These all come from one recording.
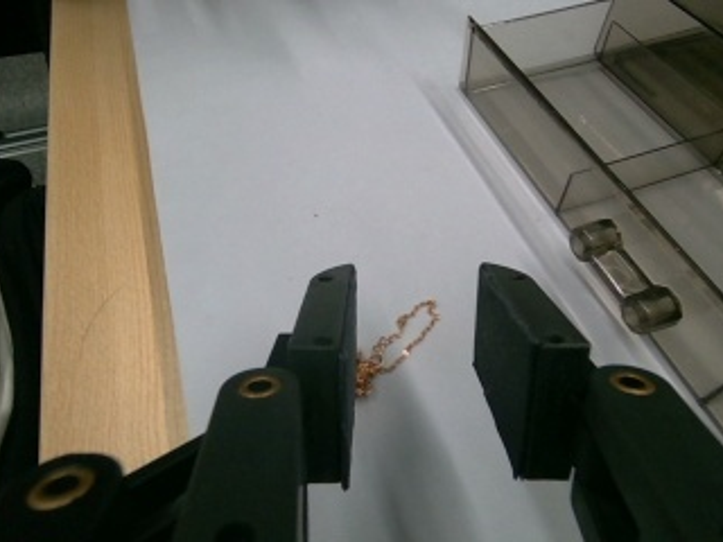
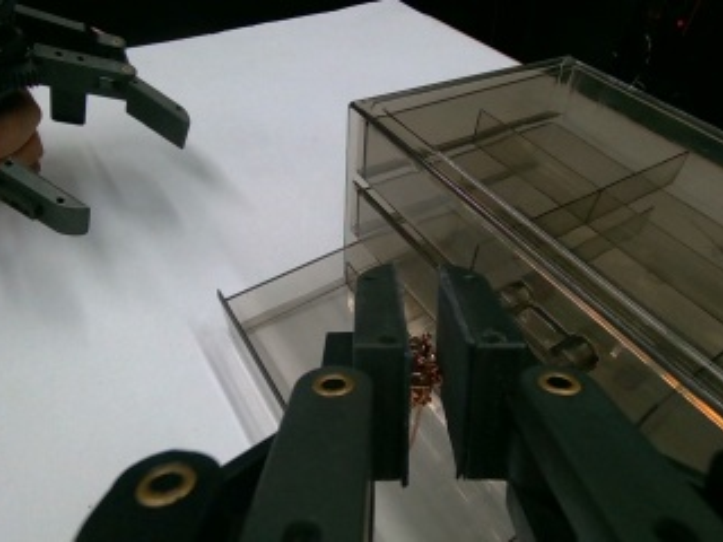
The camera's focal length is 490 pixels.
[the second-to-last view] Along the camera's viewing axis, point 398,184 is 17.3 centimetres out.
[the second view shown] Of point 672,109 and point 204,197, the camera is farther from point 204,197.
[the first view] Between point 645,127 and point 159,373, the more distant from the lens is point 645,127.
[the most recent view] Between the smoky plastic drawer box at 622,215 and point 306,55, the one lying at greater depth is point 306,55.
